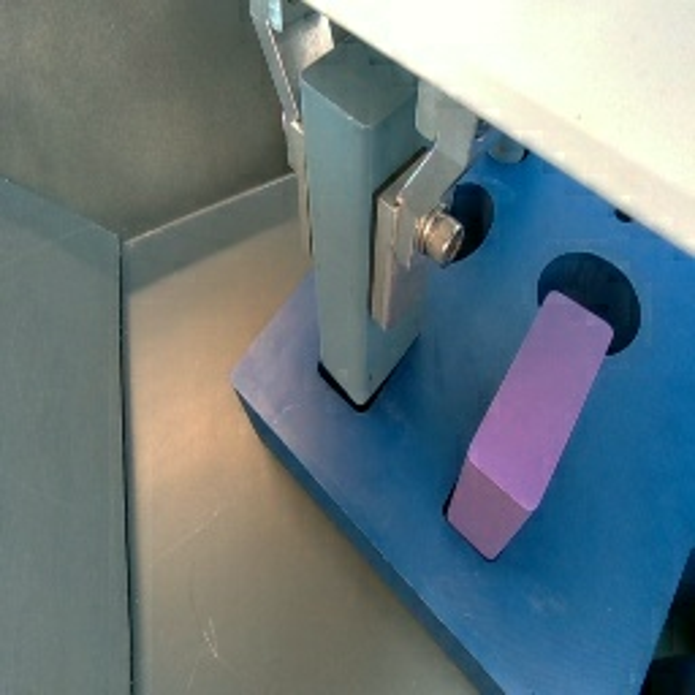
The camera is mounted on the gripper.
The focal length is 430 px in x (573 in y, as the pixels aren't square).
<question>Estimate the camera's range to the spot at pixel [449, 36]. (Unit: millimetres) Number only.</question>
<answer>68</answer>
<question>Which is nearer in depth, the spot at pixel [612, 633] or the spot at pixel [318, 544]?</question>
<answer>spot at pixel [612, 633]</answer>
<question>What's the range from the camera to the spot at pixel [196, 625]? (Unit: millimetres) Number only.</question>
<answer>195</answer>
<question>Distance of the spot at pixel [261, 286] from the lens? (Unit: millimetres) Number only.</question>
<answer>270</answer>
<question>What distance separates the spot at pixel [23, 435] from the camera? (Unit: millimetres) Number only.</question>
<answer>202</answer>
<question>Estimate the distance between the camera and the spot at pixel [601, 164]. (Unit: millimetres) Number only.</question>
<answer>59</answer>
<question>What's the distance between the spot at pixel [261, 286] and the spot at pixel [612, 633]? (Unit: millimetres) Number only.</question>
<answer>216</answer>
